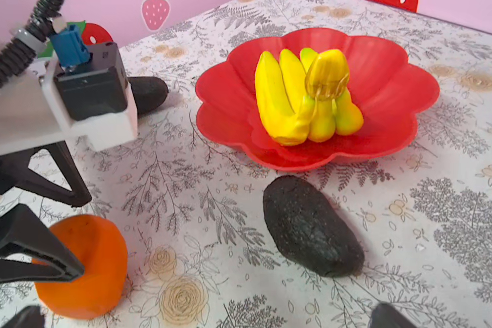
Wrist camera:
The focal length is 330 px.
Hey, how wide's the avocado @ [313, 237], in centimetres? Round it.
5 cm.

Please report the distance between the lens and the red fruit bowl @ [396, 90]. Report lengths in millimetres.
368 mm.

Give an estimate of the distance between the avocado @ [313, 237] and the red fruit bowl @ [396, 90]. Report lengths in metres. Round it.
0.21 m.

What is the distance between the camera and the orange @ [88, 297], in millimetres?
227 mm.

